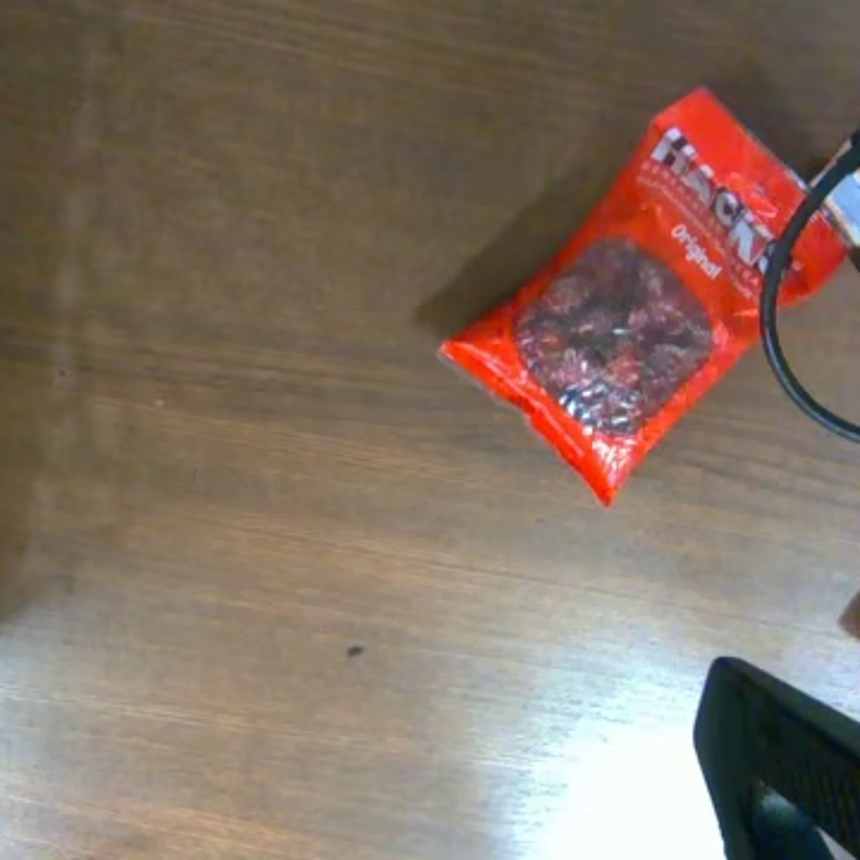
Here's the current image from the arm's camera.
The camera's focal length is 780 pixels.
Sideways distance, fingertips to the red bag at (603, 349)? Give it in mm. Roughly is fine. Tell me briefly.
=> Close to 128 millimetres right.
Tell me how much farther the gripper must advance to line up with the red bag. Give it in mm. Roughly is fine. Answer in a sentence.
=> That'd be 262 millimetres.
